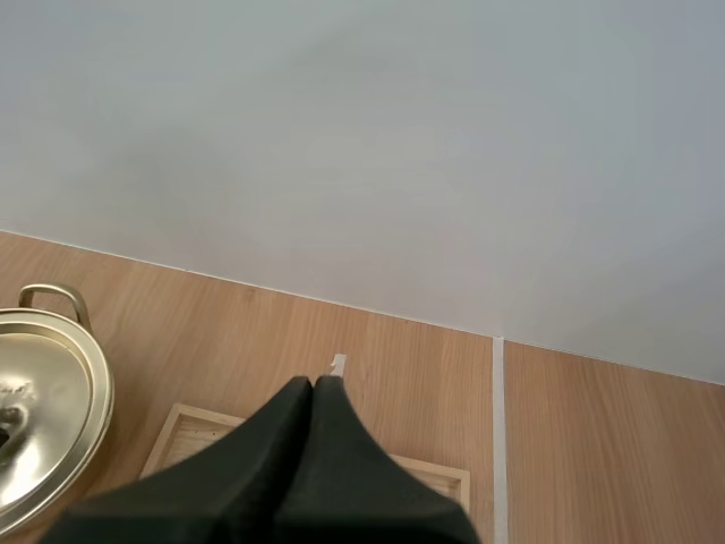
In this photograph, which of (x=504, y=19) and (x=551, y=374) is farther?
(x=551, y=374)

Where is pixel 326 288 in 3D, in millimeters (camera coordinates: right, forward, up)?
(-41, 469, -13)

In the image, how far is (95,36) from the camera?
28.4 centimetres

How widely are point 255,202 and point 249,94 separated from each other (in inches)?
4.10

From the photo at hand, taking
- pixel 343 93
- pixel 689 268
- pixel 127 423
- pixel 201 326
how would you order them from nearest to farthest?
pixel 343 93 → pixel 689 268 → pixel 127 423 → pixel 201 326

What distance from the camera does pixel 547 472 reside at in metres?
0.403

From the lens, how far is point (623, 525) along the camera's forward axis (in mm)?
383

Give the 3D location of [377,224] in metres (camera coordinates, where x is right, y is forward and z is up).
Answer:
(0.011, 0.379, 0.044)

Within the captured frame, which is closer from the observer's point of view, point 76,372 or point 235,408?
point 76,372

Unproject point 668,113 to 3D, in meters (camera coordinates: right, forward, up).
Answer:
(0.182, 0.260, 0.097)

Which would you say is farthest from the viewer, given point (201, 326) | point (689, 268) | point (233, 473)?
point (201, 326)

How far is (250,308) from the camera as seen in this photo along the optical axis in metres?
0.470

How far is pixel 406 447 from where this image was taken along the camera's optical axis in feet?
1.319

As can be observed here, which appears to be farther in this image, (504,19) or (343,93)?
(343,93)

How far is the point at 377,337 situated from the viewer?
46.8cm

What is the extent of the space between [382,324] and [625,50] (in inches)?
12.69

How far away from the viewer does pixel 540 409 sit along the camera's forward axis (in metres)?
0.439

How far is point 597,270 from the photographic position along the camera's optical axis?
1.233ft

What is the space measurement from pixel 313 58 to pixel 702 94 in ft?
0.749

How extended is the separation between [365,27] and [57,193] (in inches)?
13.78

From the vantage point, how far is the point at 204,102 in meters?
0.310

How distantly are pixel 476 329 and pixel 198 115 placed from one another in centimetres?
34.0

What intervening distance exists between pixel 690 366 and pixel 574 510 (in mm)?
211
